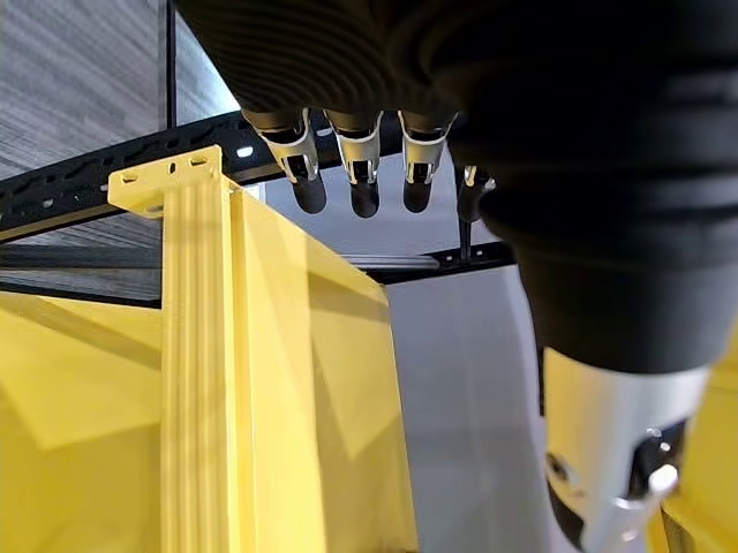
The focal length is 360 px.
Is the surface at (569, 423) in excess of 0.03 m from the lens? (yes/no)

yes

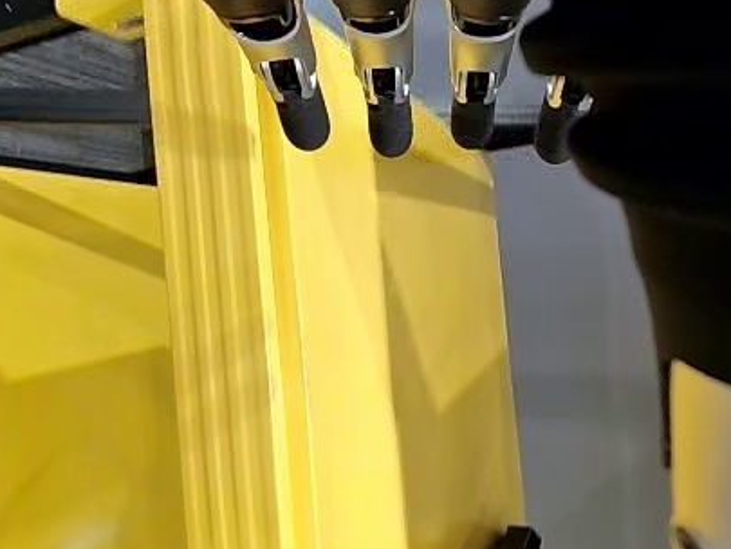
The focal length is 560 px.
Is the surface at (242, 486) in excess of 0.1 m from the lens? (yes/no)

yes

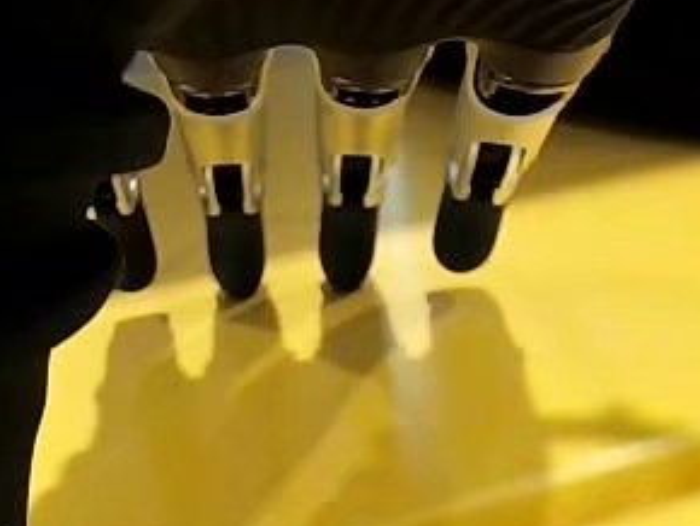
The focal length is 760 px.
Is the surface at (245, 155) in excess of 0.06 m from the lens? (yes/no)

yes

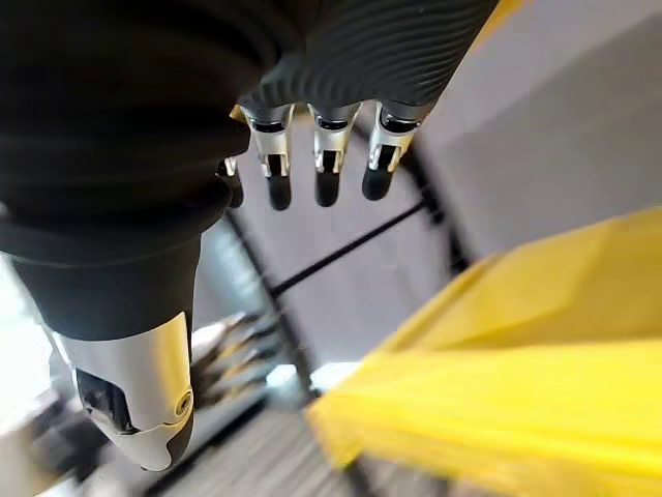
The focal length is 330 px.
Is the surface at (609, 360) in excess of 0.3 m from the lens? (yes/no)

no

